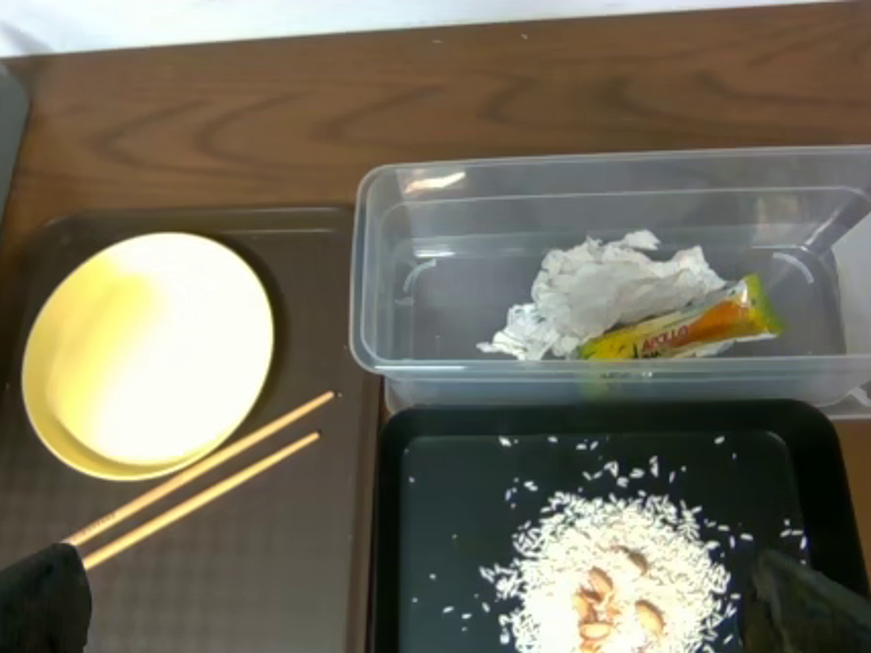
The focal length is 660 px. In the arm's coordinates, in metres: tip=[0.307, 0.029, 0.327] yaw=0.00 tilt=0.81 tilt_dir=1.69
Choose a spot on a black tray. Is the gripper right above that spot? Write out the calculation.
Black tray: pixel (819, 458)
Spot straight below the gripper: (473, 618)
Offset right in the picture: about 0.208 m
Offset up in the picture: about 0.089 m
Picture right, in the arm's axes = (cos(yaw), sin(yaw)) = (cos(0.00), sin(0.00)) = (1.000, 0.000)
Picture up, in the arm's axes = (-sin(yaw), cos(yaw)) = (0.000, 1.000)
Move = offset right * picture right + offset up * picture up = 0.208 * (1.000, 0.000) + 0.089 * (0.000, 1.000) = (0.208, 0.089) m
New position = tip + move = (0.307, 0.029) + (0.208, 0.089) = (0.515, 0.118) m
Length of the move = sqrt(0.208^2 + 0.089^2) = 0.226 m
Lined up (within 0.02 m)? 0.226 >= 0.02, so no
